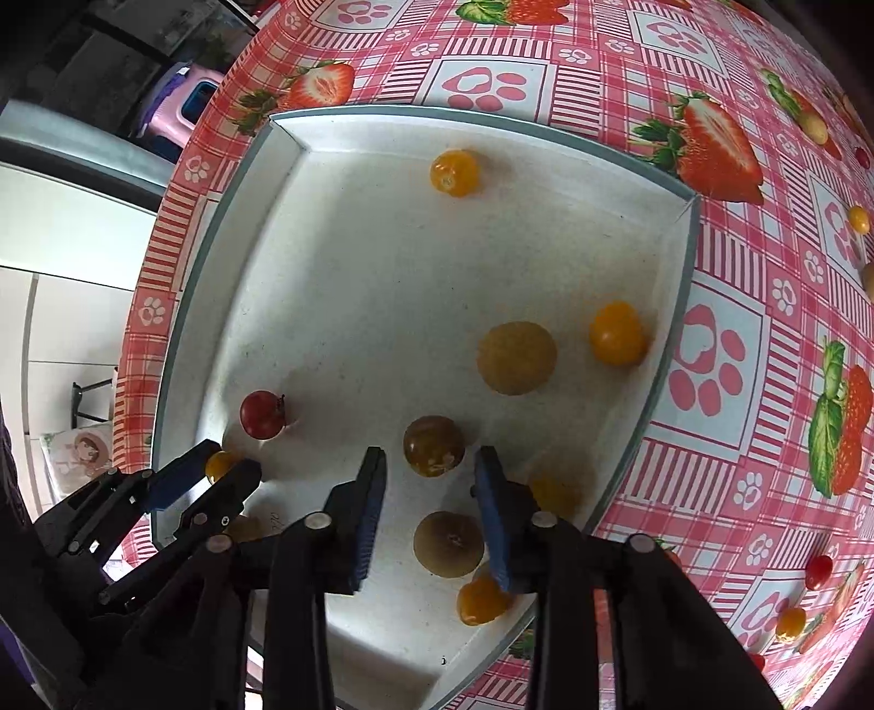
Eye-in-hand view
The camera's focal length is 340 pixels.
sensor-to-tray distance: 149 mm
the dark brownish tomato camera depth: 118 mm
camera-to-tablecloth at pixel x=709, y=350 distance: 103 mm
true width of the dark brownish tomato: 23 mm
